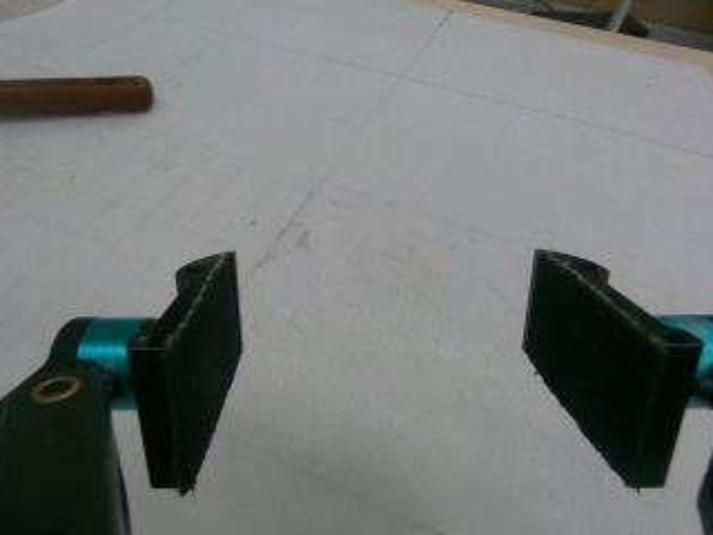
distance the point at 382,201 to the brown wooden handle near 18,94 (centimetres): 20
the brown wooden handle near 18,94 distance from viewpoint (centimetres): 25
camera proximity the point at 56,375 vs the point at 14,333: point at 56,375
